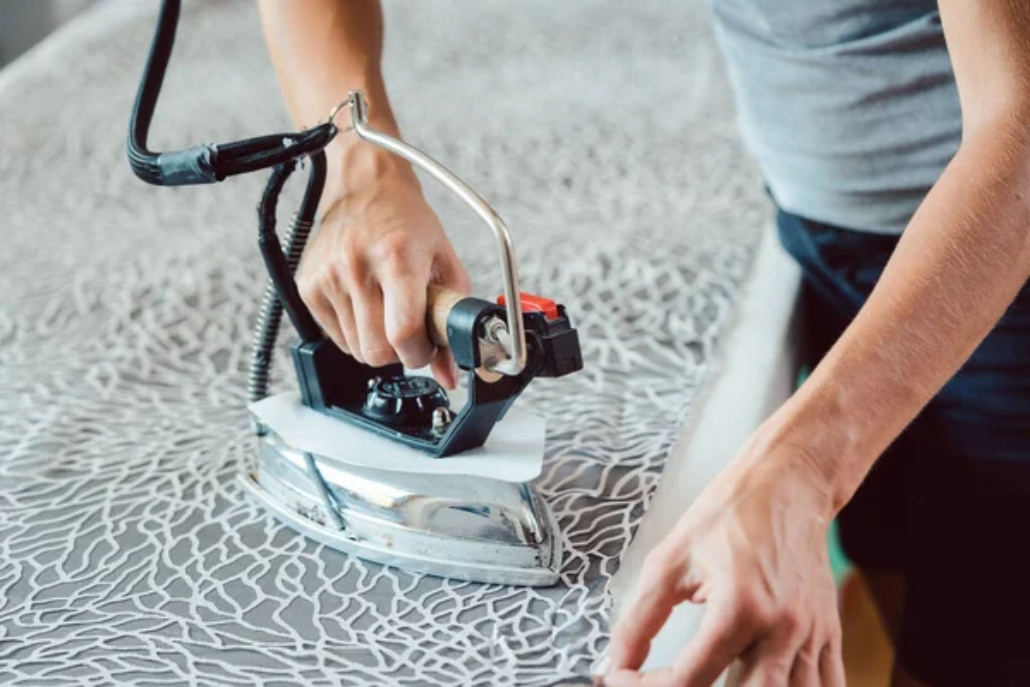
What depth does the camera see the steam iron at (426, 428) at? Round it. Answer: 124 cm.
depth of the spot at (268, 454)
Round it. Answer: The spot at (268, 454) sits about 128 cm away.
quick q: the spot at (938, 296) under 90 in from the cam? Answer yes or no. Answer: yes
